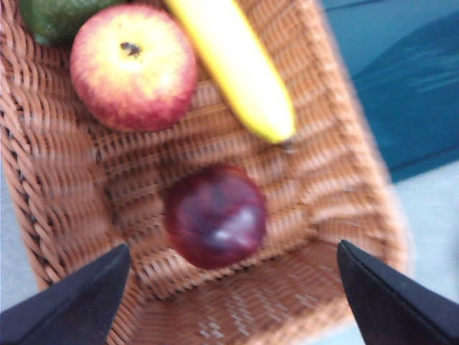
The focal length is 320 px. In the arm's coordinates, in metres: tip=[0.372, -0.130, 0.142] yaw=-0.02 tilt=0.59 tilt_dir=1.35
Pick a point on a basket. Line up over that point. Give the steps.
Basket: at (338, 172)
Where the gripper would land: (224, 249)
Gap right in the picture ≈ 0.076 m
Gap up in the picture ≈ 0.048 m
Picture right, in the arm's axes = (cos(yaw), sin(yaw)) = (cos(-0.02), sin(-0.02)) = (1.000, -0.020)
Picture up, in the arm's axes = (-sin(yaw), cos(yaw)) = (0.020, 1.000)
Move = gap right × picture right + gap up × picture up = 0.076 × (1.000, -0.020) + 0.048 × (0.020, 1.000) = (0.077, 0.046) m
Goal = tip + move = (0.372, -0.130) + (0.077, 0.046) = (0.449, -0.084) m
Distance to move = √(0.077² + 0.046²) = 0.090 m
Lined up to begin with (within 0.02 m)? 0.090 ≥ 0.02, so no
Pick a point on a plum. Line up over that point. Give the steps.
Plum: at (214, 216)
Where the gripper would land: (224, 249)
Gap right in the picture ≈ -0.005 m
Gap up in the picture ≈ 0.017 m
Picture right, in the arm's axes = (cos(yaw), sin(yaw)) = (cos(-0.02), sin(-0.02)) = (1.000, -0.020)
Picture up, in the arm's axes = (-sin(yaw), cos(yaw)) = (0.020, 1.000)
Move = gap right × picture right + gap up × picture up = -0.005 × (1.000, -0.020) + 0.017 × (0.020, 1.000) = (-0.005, 0.017) m
Goal = tip + move = (0.372, -0.130) + (-0.005, 0.017) = (0.367, -0.113) m
Distance to move = √((-0.005)² + 0.017²) = 0.018 m
Lined up to begin with (within 0.02 m)? 0.018 < 0.02, so yes
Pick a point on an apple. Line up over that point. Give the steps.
Apple: at (133, 67)
Where the gripper would land: (224, 249)
Gap right in the picture ≈ -0.050 m
Gap up in the picture ≈ 0.092 m
Picture right, in the arm's axes = (cos(yaw), sin(yaw)) = (cos(-0.02), sin(-0.02)) = (1.000, -0.020)
Picture up, in the arm's axes = (-sin(yaw), cos(yaw)) = (0.020, 1.000)
Move = gap right × picture right + gap up × picture up = -0.050 × (1.000, -0.020) + 0.092 × (0.020, 1.000) = (-0.048, 0.093) m
Goal = tip + move = (0.372, -0.130) + (-0.048, 0.093) = (0.324, -0.037) m
Distance to move = √((-0.048)² + 0.093²) = 0.105 m
Lined up to begin with (within 0.02 m)? 0.105 ≥ 0.02, so no
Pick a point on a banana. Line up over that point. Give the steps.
Banana: at (234, 65)
Where the gripper would land: (224, 249)
Gap right in the picture ≈ 0.007 m
Gap up in the picture ≈ 0.114 m
Picture right, in the arm's axes = (cos(yaw), sin(yaw)) = (cos(-0.02), sin(-0.02)) = (1.000, -0.020)
Picture up, in the arm's axes = (-sin(yaw), cos(yaw)) = (0.020, 1.000)
Move = gap right × picture right + gap up × picture up = 0.007 × (1.000, -0.020) + 0.114 × (0.020, 1.000) = (0.009, 0.114) m
Goal = tip + move = (0.372, -0.130) + (0.009, 0.114) = (0.381, -0.016) m
Distance to move = √(0.009² + 0.114²) = 0.114 m
Lined up to begin with (within 0.02 m)? 0.114 ≥ 0.02, so no
